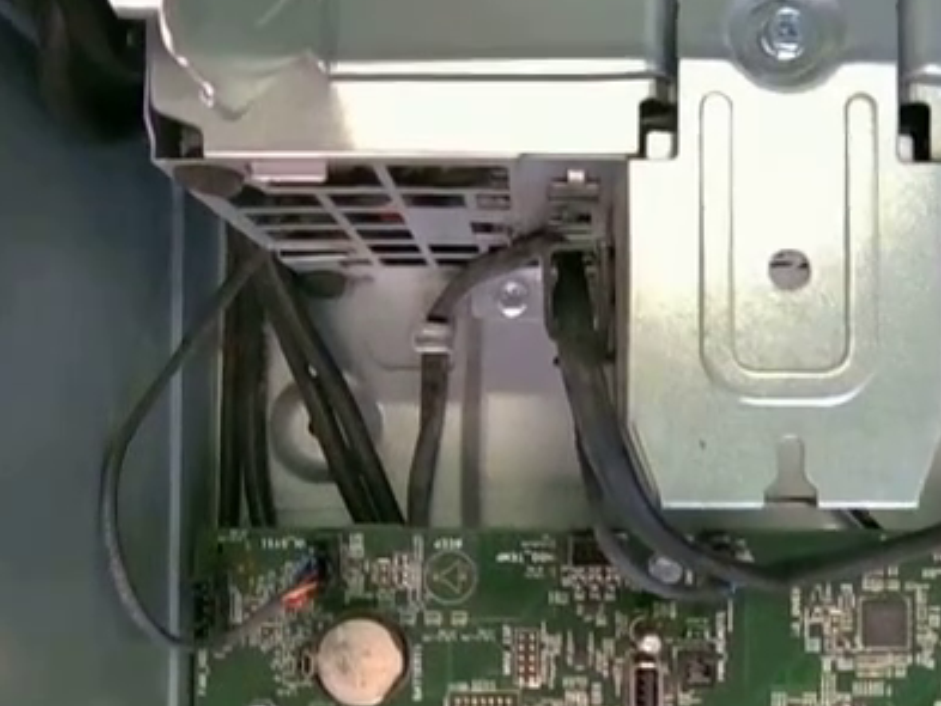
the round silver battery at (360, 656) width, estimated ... 2.2 cm.
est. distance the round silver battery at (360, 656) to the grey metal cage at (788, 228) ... 13.5 cm.
